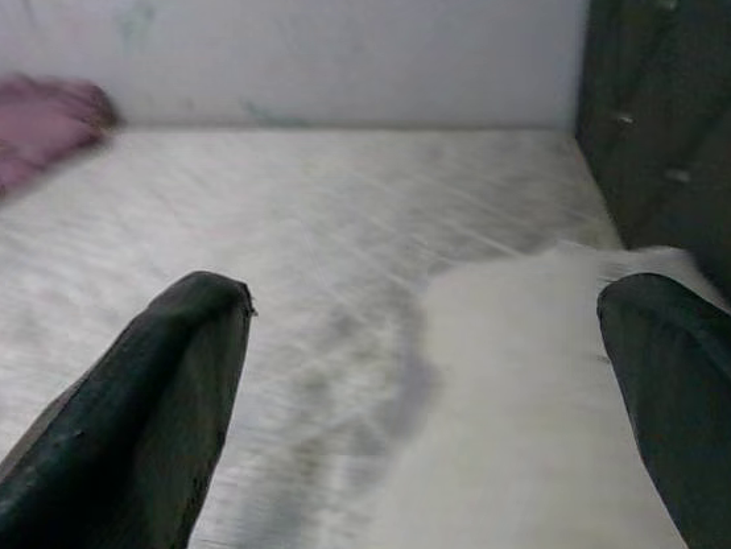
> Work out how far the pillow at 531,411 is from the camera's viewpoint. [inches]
Around 14.3 in
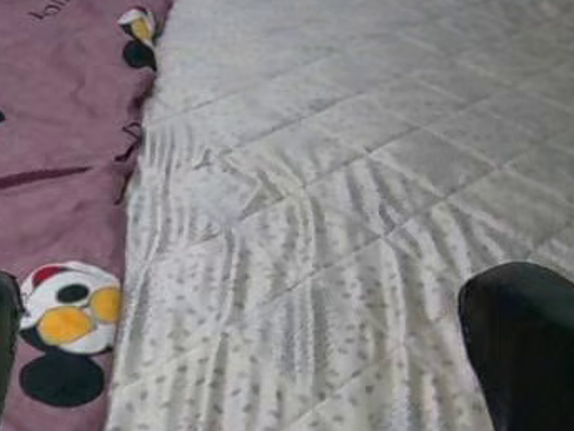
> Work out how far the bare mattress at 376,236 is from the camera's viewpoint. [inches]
Around 24.8 in
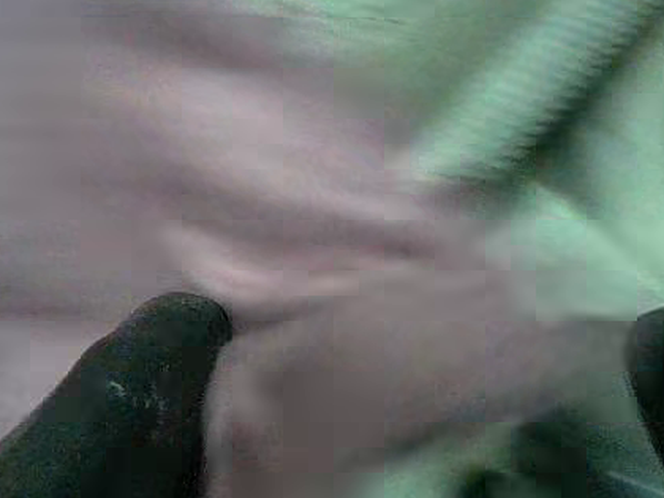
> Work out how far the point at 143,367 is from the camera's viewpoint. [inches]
Around 2.9 in
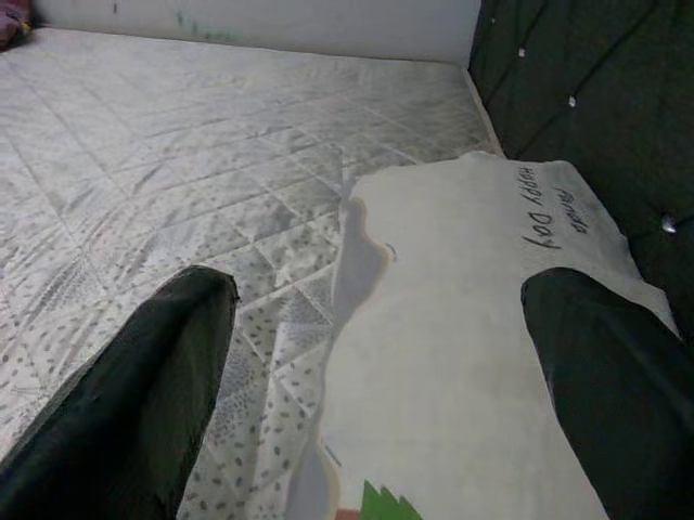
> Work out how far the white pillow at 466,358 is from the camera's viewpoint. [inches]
Around 12.1 in
